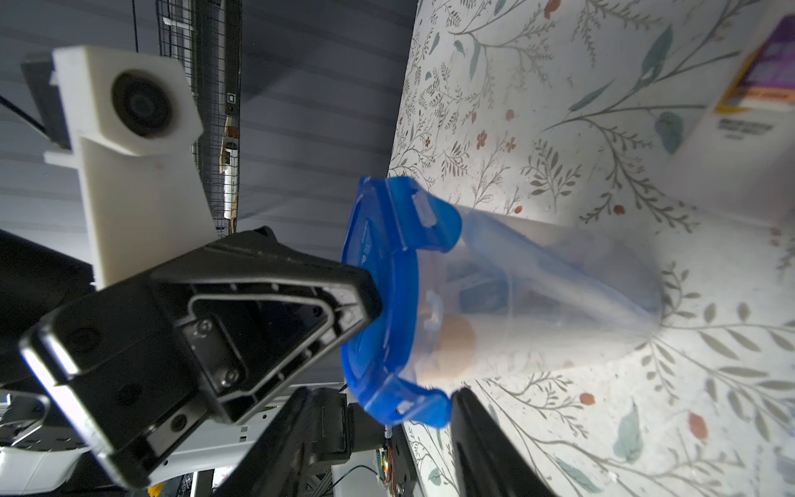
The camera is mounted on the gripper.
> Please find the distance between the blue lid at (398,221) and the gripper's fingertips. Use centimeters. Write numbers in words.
six centimetres
